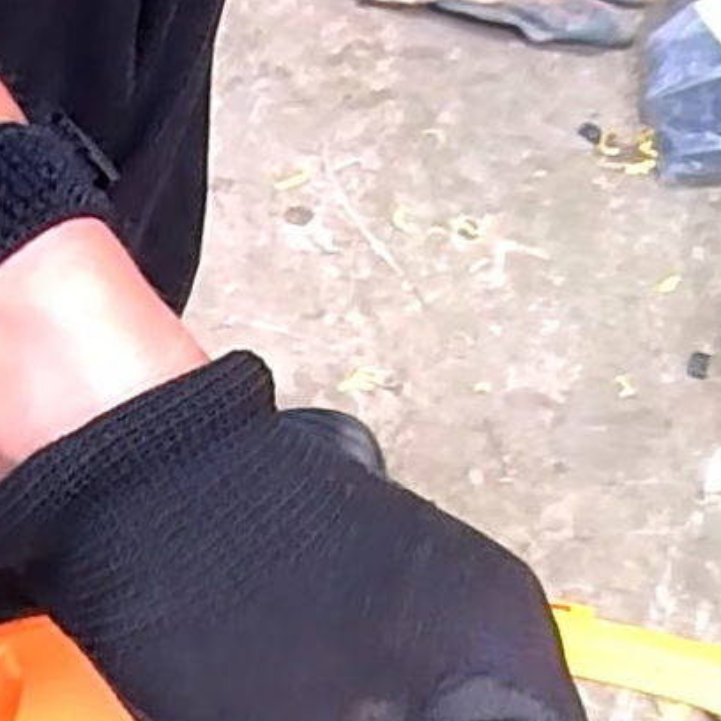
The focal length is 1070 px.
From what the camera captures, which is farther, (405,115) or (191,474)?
(405,115)

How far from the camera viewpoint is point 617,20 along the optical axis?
2.660ft

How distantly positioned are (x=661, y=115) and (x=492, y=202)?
0.134 metres

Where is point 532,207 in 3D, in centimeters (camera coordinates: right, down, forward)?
(11.9, -10.5, 75.1)

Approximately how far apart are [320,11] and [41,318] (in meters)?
0.693

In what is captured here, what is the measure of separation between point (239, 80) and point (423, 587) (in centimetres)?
66.9

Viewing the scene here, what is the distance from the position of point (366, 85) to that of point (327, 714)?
2.237ft

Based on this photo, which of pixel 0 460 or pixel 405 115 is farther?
pixel 405 115

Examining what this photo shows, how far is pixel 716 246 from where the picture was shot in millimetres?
737

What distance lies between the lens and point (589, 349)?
0.705 metres

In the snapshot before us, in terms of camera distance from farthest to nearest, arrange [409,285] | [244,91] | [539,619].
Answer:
[244,91] → [409,285] → [539,619]

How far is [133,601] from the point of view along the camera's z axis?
17.1 cm

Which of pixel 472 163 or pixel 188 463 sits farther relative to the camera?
pixel 472 163

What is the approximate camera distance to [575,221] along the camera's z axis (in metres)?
0.745

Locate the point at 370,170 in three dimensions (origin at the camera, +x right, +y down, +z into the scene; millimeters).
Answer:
(7, -132, 766)

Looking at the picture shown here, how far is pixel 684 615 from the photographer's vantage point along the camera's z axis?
62.2 centimetres

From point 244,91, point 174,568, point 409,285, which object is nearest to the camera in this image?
point 174,568

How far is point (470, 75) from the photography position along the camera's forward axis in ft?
2.620

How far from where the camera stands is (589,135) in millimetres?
775

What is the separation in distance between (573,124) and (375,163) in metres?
0.146

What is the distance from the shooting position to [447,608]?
0.614ft

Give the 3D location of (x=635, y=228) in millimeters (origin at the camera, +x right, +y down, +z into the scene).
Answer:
(189, -90, 743)

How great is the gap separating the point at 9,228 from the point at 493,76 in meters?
0.659
